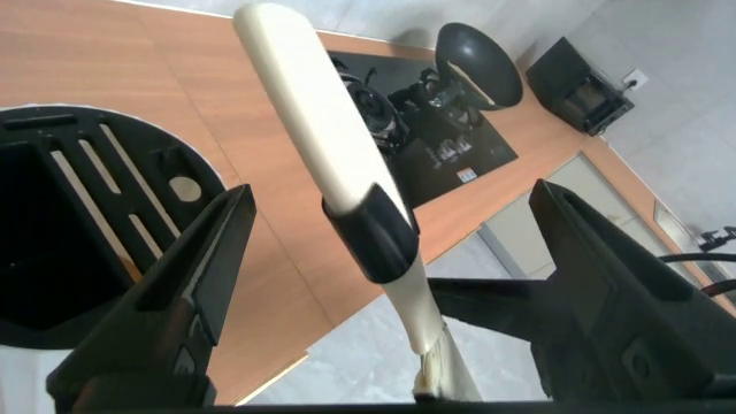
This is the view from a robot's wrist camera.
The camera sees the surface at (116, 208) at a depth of 203 millimetres.
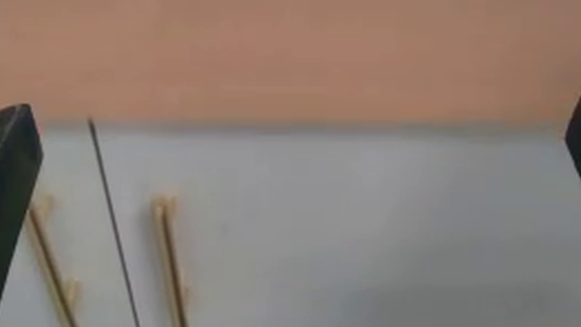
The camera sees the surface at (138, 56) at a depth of 409 millimetres.
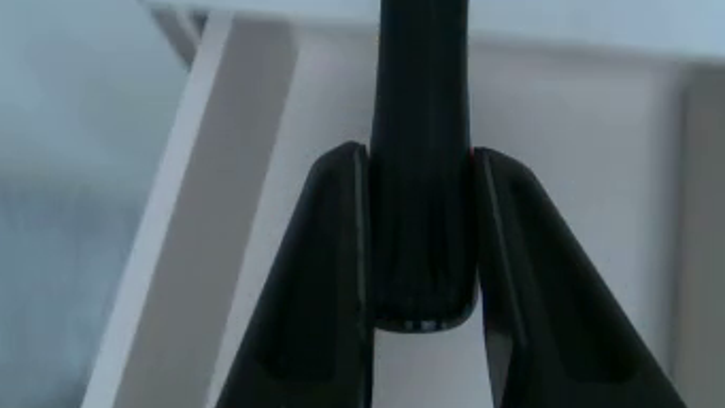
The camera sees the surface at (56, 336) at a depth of 1012 millimetres.
